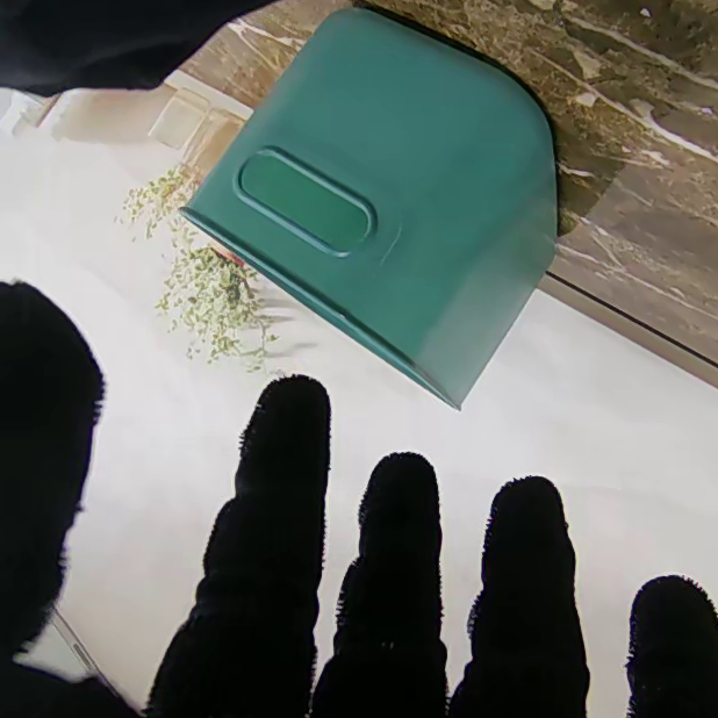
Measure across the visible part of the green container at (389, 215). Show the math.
Real size ≈ 14.9 cm
Edge pixels: (317, 314), (493, 62)
Apparent size = √((493 − 317)² + (314 − 62)²) = 307 px
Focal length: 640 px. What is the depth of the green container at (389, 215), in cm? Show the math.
Depth = focal length × real size ÷ apparent size = 640 × 14.9 ÷ 307 = 31.1 cm
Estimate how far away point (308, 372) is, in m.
0.721
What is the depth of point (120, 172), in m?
0.869
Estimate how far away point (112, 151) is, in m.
0.882
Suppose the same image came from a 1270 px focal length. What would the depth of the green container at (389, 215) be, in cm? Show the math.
Depth = focal length × real size ÷ apparent size = 1270 × 14.9 ÷ 307 = 61.6 cm
